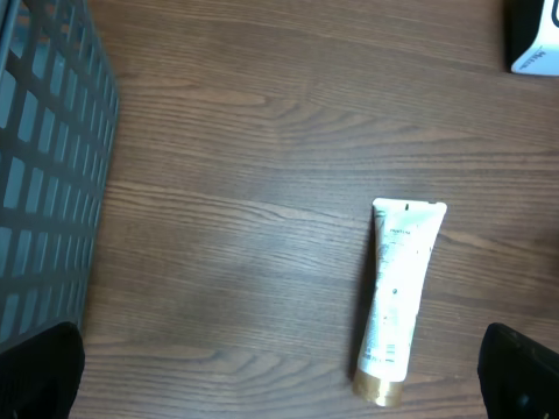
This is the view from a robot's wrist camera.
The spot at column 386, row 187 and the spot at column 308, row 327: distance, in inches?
7.1
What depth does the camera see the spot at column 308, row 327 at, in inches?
16.1
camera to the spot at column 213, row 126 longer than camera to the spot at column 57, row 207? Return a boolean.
True
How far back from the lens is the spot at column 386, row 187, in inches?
17.3
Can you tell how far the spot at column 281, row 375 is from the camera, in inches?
15.8
